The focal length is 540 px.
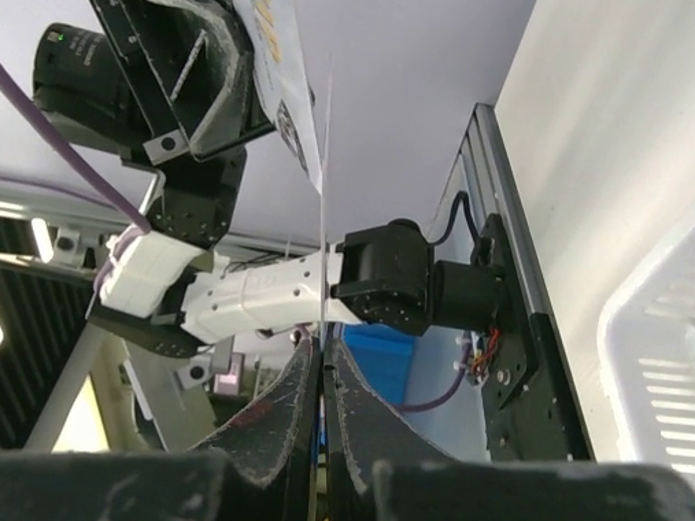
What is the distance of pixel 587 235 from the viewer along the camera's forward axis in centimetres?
38.1

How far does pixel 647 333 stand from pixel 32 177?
2.794ft

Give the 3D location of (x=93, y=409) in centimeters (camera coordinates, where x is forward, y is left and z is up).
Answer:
(373.5, 180.5, -105.8)

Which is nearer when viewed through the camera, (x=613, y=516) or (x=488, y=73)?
(x=613, y=516)

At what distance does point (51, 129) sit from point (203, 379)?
0.601m

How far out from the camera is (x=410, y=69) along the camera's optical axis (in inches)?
27.07

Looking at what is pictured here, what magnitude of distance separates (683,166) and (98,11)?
30.0 centimetres

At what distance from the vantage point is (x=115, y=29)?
0.230 meters

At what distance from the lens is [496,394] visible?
0.466 m

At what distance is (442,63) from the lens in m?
0.682

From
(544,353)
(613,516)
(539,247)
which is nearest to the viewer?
(613,516)

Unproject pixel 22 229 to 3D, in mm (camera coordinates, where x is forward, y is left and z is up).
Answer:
(2927, 1804, 171)

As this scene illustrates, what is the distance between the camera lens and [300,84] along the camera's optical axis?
13.4 cm

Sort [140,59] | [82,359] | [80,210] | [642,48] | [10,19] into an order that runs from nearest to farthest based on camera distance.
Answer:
[140,59] → [642,48] → [10,19] → [80,210] → [82,359]

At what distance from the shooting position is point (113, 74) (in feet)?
0.973

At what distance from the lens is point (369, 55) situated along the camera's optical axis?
678mm

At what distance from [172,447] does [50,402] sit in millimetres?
3359

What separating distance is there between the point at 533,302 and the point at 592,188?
110 mm

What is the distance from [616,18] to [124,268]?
0.437 m

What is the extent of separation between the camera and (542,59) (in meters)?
0.514

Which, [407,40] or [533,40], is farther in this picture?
[407,40]

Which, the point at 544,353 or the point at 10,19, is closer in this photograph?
the point at 544,353

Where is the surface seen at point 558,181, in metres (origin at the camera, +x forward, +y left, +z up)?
(0.439, -0.171, 0.064)
